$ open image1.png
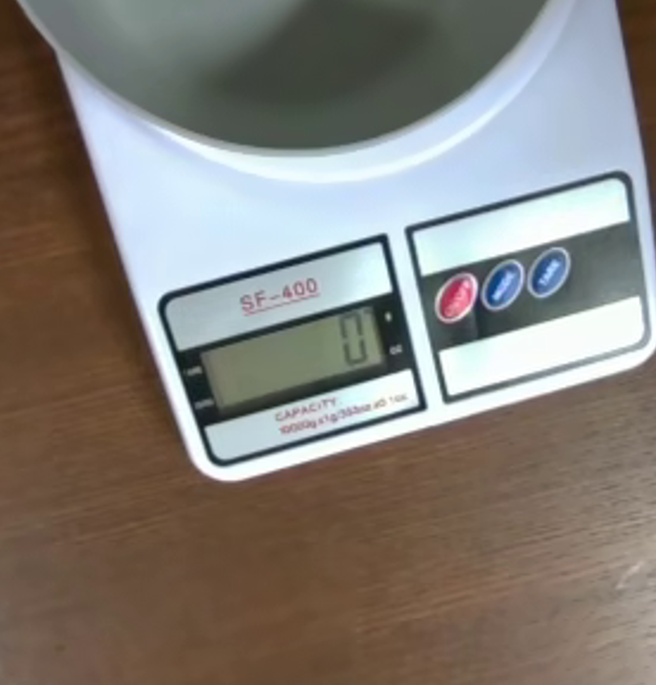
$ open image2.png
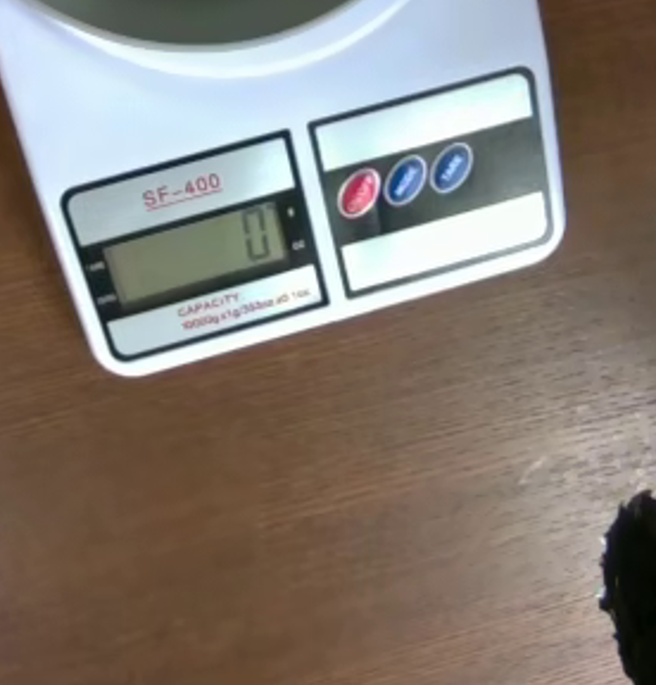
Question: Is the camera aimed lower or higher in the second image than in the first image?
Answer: lower

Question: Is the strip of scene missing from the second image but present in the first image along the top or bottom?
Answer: top

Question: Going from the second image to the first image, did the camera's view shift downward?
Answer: no

